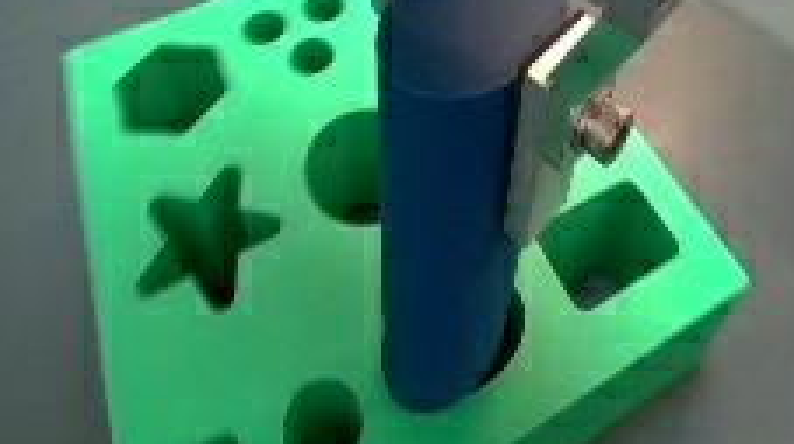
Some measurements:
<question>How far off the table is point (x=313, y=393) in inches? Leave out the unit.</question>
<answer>2</answer>
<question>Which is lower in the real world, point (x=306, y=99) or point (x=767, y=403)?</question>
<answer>point (x=767, y=403)</answer>
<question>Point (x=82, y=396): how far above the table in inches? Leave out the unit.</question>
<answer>0</answer>
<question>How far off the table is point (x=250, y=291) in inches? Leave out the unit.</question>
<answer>2</answer>
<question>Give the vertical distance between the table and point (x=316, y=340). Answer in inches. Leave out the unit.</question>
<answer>2</answer>
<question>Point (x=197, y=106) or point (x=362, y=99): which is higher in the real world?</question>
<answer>point (x=362, y=99)</answer>
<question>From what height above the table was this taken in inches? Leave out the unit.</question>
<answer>9</answer>
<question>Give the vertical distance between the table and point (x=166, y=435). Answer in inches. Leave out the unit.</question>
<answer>2</answer>
